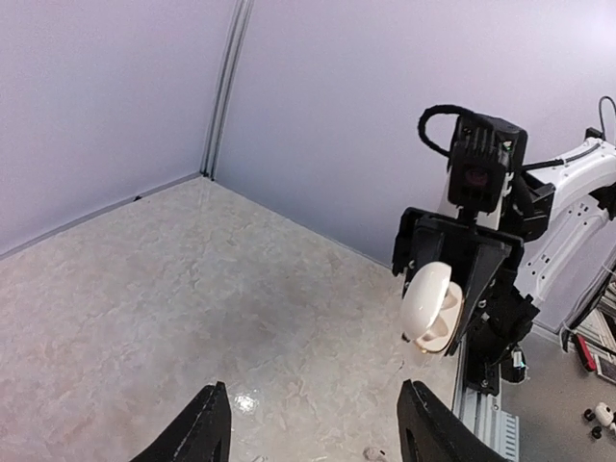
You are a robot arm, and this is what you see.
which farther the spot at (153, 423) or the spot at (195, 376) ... The spot at (195, 376).
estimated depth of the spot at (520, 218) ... 0.29 meters.
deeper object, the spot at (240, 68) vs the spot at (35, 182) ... The spot at (240, 68).
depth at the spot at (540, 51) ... 0.49 meters.
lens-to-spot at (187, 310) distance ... 0.46 meters.
